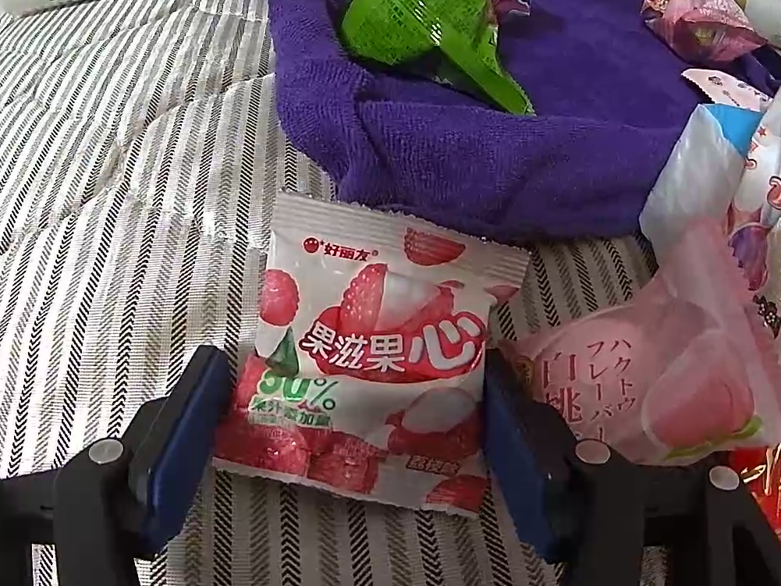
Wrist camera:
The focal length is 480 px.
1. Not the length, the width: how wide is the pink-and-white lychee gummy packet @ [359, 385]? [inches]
I'd estimate 2 inches.
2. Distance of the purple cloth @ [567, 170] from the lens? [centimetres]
Its depth is about 13 centimetres.
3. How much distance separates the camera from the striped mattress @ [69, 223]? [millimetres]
Looks like 151 millimetres.
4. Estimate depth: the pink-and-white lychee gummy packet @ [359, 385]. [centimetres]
Depth: 10 centimetres.
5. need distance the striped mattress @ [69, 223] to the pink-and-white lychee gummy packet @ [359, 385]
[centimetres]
It comes to 12 centimetres.
